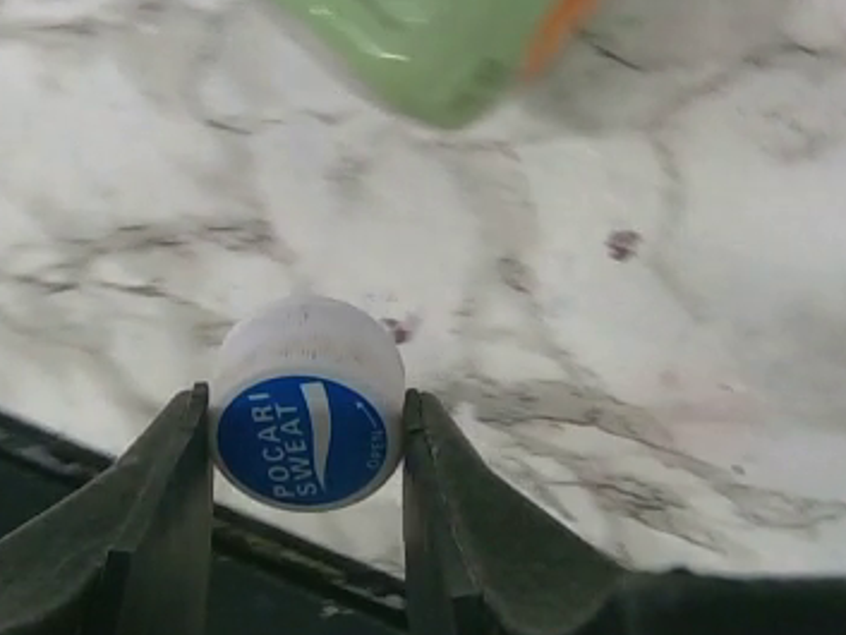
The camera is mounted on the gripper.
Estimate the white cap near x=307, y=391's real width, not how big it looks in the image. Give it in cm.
2.7cm

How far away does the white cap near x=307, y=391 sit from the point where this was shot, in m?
0.129m

